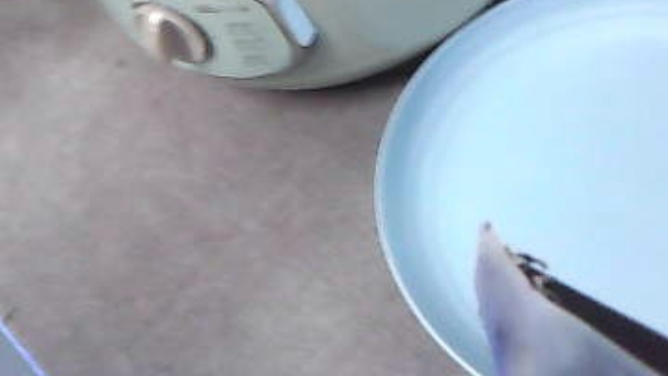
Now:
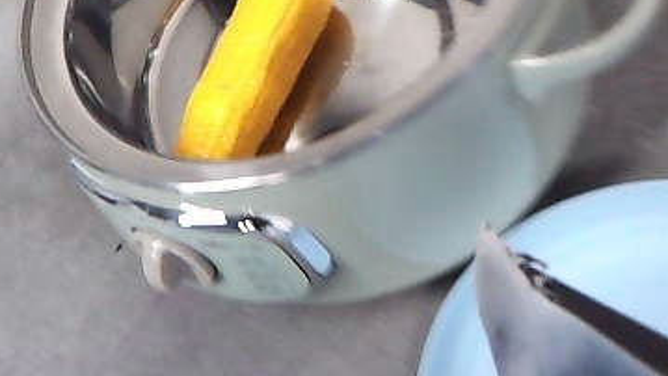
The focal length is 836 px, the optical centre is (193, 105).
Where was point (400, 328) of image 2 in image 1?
[372, 114]
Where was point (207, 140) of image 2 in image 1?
out of view
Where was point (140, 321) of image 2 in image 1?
[139, 122]
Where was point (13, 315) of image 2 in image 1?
[23, 124]
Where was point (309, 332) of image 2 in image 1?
[293, 123]
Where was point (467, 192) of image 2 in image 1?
out of view
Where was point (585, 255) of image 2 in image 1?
[545, 41]
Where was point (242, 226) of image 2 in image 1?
out of view
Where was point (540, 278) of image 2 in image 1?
on the gripper
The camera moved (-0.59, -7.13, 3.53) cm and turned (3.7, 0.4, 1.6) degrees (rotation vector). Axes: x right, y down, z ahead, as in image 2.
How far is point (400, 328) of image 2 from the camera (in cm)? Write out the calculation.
Match in image 1: (372, 114)
Lens distortion: small
With the camera's turn undone = (372, 114) rotated by (-3.7, -0.4, -1.6) degrees = (367, 163)
Shift in y = 163 - 328 = -165 px
Pixels from centre = 163 - 105 = 58 px
Depth = (focal length * move down - pixels from centre * move ahead) / shift = (836 * (-7.13) - 58 * 3.53) / (-165) = (-5960.68 - 204.74) / (-165) = -6165.42 / (-165) = 37.4 cm
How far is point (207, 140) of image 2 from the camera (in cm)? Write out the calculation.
Match in image 1: out of view, so can't triangulate
Depth ~ 37.9 cm
